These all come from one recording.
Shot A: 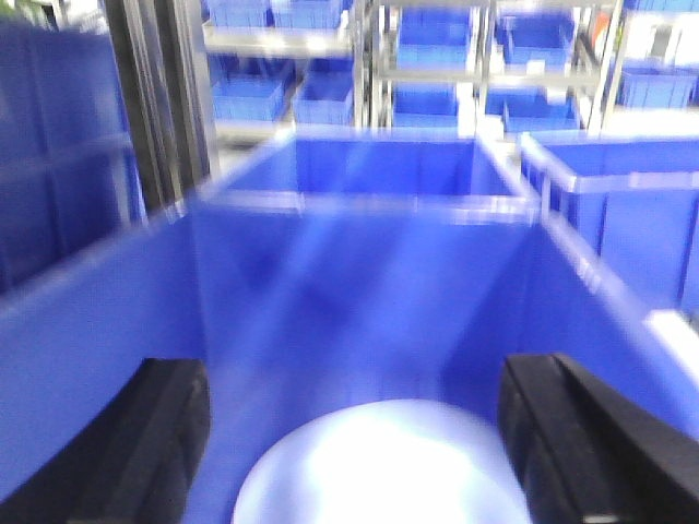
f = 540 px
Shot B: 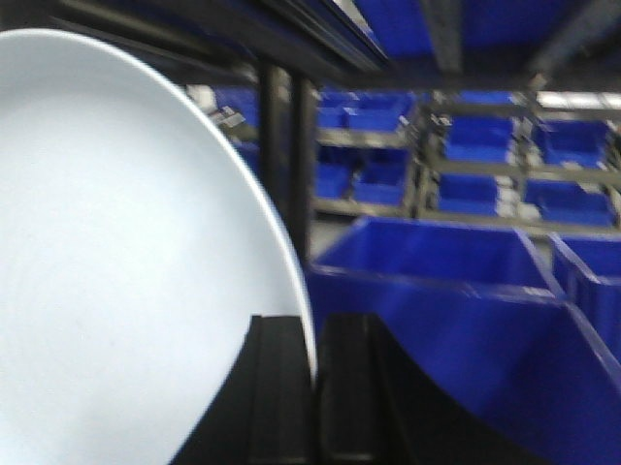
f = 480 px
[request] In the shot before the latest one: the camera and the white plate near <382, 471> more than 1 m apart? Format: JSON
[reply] {"result": false}
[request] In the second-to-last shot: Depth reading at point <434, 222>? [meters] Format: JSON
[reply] {"result_m": 0.473}
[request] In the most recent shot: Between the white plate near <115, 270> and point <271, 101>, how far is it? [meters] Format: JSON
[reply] {"result_m": 0.730}
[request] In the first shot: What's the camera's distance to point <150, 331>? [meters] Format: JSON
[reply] {"result_m": 0.422}
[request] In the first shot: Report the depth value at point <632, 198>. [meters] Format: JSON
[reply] {"result_m": 0.633}
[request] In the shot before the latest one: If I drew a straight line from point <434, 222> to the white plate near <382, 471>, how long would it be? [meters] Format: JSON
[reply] {"result_m": 0.206}
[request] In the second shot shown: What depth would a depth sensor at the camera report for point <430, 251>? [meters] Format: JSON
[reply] {"result_m": 1.184}
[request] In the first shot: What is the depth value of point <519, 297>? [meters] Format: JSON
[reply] {"result_m": 0.487}
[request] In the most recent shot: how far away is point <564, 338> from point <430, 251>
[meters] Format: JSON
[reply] {"result_m": 0.614}
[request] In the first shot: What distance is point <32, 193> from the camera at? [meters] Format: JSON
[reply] {"result_m": 0.624}
